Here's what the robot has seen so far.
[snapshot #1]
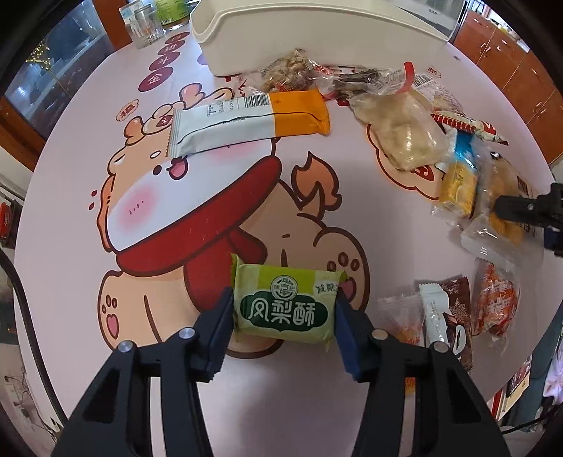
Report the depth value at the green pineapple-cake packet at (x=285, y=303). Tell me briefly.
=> Looks like 10.6 cm.
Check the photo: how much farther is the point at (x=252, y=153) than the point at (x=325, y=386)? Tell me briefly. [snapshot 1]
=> Just about 4.6 cm.
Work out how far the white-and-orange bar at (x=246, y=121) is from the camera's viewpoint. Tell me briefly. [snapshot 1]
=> About 14.2 cm from the camera.
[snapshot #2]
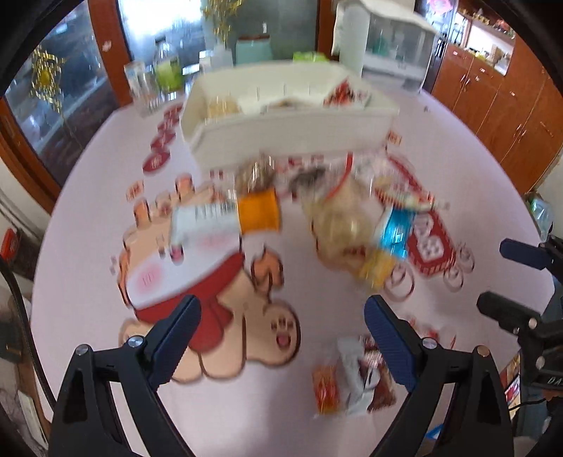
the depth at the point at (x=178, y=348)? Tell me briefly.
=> Around 7.9 cm.
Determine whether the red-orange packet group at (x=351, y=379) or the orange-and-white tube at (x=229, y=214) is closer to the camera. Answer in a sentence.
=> The red-orange packet group is closer.
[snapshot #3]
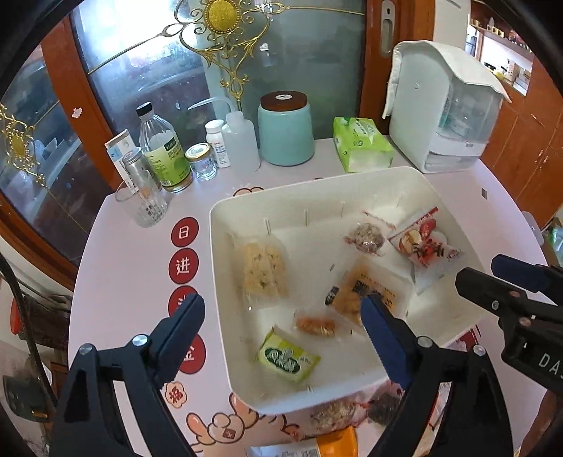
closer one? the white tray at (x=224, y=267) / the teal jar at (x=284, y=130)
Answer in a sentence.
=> That's the white tray.
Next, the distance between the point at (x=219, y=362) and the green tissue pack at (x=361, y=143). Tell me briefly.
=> About 42.5 cm apart.
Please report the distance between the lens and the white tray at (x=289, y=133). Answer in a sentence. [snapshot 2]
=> Its depth is about 26.0 cm.
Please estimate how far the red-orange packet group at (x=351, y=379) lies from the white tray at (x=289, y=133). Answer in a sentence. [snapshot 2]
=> It comes to 29.0 cm.
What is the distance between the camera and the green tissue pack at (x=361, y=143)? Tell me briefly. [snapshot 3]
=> About 35.6 cm.
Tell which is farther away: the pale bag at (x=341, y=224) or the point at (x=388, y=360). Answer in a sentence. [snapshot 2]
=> The pale bag at (x=341, y=224) lies farther out.
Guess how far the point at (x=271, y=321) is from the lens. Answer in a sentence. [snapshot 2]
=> The point at (x=271, y=321) sits about 20.0 cm away.
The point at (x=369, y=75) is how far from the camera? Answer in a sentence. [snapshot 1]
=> The depth is 14.6 cm.
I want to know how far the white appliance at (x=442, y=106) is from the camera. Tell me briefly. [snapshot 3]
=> About 24.5 cm from the camera.
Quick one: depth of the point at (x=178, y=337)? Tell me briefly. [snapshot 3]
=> Approximately 7.7 cm.
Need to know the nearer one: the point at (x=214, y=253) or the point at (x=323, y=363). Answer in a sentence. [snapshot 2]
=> The nearer one is the point at (x=323, y=363).
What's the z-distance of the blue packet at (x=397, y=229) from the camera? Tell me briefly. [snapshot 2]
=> Roughly 22.8 cm.
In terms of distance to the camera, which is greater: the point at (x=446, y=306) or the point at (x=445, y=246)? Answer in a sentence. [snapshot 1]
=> The point at (x=445, y=246) is more distant.
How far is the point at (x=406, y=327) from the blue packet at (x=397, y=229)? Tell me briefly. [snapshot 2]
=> 18.0 cm or so.
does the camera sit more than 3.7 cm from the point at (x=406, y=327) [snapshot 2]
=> Yes.
